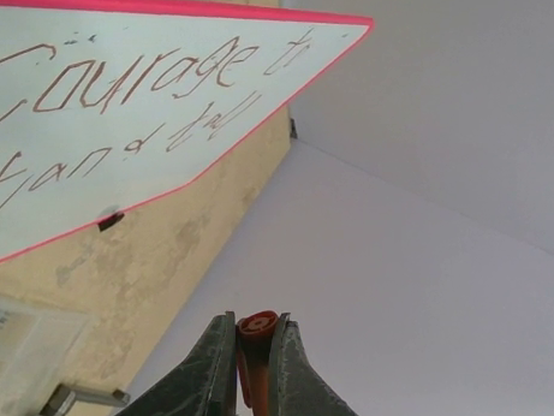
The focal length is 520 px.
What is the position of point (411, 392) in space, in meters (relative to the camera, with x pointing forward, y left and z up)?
(0.827, -0.222, -0.304)

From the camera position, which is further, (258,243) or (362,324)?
(258,243)

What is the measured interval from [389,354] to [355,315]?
0.088 m

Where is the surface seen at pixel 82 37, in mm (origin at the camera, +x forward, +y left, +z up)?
(212, 78, 68)

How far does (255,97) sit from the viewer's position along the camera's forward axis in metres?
0.465

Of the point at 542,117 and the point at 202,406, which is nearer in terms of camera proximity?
the point at 202,406

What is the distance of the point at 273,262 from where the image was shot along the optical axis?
0.946 m

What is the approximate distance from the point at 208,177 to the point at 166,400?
2.270 ft

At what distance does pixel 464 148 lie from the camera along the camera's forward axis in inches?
31.99

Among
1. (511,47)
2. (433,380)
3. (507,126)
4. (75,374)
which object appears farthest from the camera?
(433,380)

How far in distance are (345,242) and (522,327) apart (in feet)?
1.110

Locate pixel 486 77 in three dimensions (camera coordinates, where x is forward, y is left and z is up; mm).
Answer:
(680, -273, 169)

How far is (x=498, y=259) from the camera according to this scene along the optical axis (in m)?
0.923

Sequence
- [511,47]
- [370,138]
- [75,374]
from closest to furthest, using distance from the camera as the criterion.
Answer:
[511,47]
[75,374]
[370,138]

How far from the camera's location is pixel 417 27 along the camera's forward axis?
2.223 ft

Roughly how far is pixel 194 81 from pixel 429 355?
2.266ft

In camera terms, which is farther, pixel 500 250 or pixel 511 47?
pixel 500 250

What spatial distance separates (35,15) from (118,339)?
629mm

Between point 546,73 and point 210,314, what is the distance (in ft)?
2.065

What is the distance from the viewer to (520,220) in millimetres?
879

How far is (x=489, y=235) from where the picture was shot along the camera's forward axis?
0.946m

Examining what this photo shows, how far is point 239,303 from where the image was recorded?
3.001 feet

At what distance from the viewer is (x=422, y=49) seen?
0.702 m
